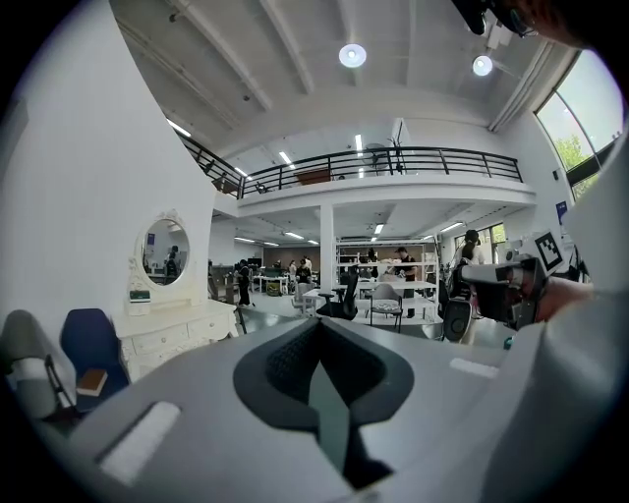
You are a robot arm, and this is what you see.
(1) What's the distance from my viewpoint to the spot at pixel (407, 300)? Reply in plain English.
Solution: The estimated depth of the spot at pixel (407, 300) from the camera is 267cm.
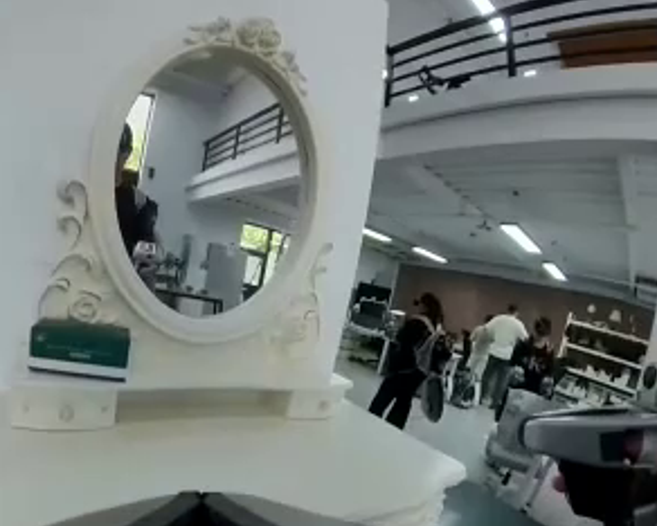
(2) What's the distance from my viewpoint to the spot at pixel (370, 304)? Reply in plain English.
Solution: The estimated depth of the spot at pixel (370, 304) from the camera is 512cm.
